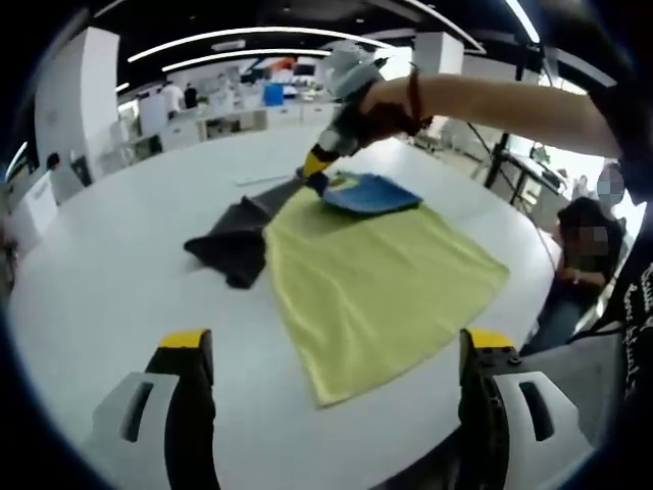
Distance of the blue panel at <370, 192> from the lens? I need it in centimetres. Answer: 45.7
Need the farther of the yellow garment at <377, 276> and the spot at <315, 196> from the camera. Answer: spot at <315, 196>
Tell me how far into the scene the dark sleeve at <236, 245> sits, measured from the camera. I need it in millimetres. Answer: 288
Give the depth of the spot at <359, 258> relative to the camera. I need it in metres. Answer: 0.304
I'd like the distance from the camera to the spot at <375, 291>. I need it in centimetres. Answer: 26.3
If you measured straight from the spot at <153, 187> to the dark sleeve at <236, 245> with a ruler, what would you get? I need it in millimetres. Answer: 457
